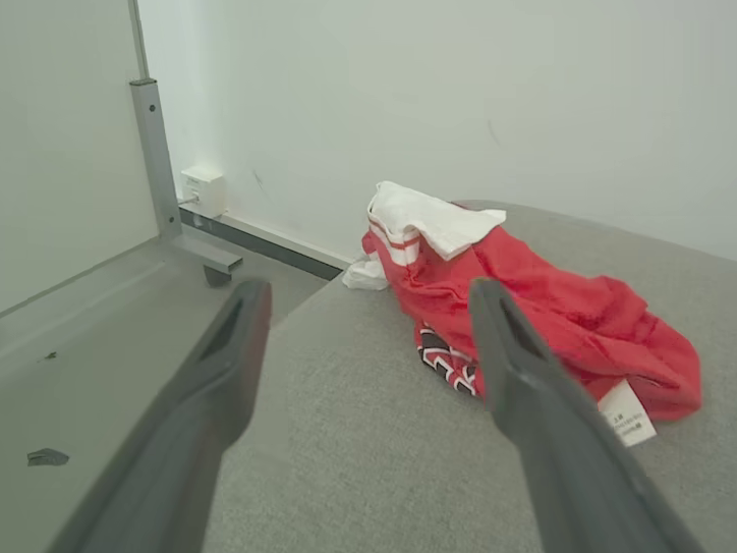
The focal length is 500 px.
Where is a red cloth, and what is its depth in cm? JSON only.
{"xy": [585, 344], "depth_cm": 24.3}
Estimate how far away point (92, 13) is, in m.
0.749
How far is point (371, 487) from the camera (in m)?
0.248
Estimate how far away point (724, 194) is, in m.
0.590
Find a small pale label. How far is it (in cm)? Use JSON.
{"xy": [622, 407], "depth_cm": 24.6}
